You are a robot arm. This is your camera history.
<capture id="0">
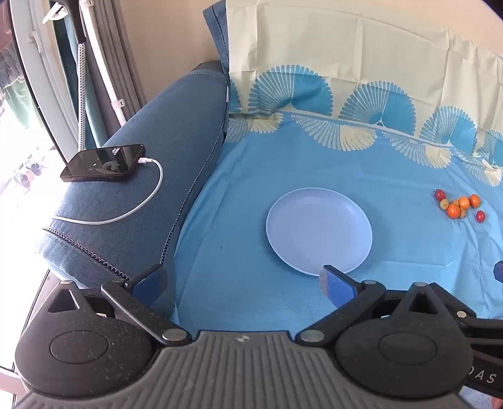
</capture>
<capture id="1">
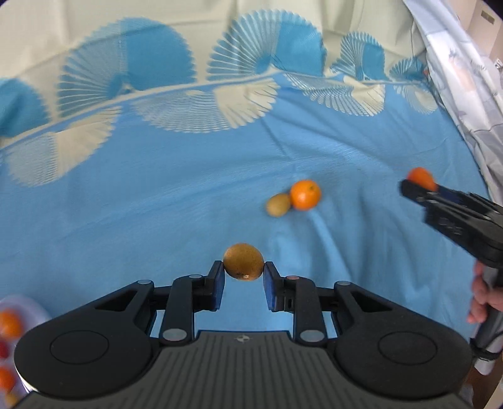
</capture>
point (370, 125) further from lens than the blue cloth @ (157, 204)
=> yes
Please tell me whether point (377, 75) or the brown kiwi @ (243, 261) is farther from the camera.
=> Point (377, 75).
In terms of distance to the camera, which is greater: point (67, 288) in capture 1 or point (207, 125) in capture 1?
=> I think point (207, 125) in capture 1.
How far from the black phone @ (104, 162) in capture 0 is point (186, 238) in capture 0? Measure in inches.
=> I'd say 8.0 inches.
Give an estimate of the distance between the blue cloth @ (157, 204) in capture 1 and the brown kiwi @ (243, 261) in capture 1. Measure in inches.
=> The distance is about 7.1 inches.
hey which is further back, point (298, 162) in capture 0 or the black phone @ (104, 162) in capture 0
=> Point (298, 162) in capture 0, I'd say.
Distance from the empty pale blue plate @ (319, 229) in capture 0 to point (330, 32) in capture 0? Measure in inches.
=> Just about 21.9 inches.
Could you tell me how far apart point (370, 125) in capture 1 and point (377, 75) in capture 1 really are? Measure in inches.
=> About 12.3 inches apart.
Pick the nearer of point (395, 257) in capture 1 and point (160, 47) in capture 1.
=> It looks like point (395, 257) in capture 1 is nearer.
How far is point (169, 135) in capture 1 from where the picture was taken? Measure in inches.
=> It's about 13.0 inches away.
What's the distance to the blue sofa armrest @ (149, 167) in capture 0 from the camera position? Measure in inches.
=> About 13.3 inches.
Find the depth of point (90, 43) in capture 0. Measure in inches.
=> Somewhere near 18.7 inches.
